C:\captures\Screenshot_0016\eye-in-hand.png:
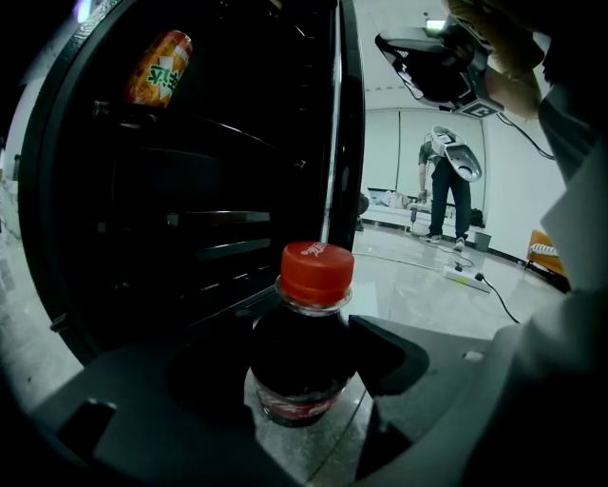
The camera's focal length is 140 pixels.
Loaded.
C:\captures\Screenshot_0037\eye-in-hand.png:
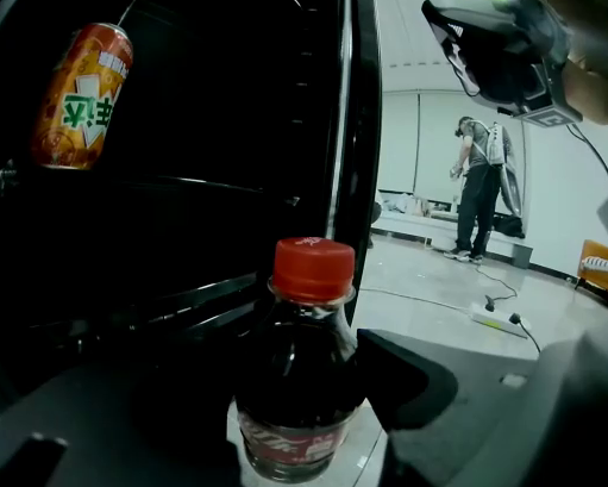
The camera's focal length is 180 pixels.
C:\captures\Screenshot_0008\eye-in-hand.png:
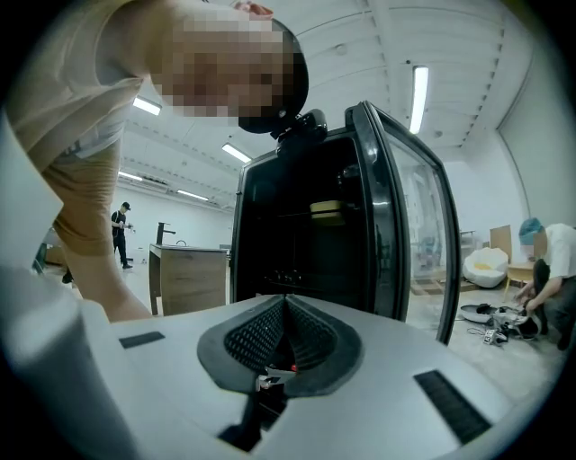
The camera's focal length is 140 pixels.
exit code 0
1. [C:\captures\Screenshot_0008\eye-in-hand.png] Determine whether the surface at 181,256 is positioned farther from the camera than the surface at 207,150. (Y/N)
N
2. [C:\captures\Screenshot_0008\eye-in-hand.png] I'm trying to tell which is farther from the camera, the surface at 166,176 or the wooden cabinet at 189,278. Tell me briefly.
The surface at 166,176 lies farther out.
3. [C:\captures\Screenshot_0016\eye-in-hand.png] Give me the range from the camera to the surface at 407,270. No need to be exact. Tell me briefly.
Depth: 0.5m.
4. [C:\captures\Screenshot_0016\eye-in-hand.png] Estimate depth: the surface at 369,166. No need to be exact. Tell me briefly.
It's about 2.7m away.
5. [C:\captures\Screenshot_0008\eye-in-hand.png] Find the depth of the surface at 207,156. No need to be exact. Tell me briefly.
That's 2.9m.
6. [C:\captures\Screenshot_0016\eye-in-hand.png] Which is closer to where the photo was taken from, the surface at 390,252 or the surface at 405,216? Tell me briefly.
Closer: the surface at 390,252
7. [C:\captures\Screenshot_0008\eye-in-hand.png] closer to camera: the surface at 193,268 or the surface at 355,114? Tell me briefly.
The surface at 355,114 sits closer.
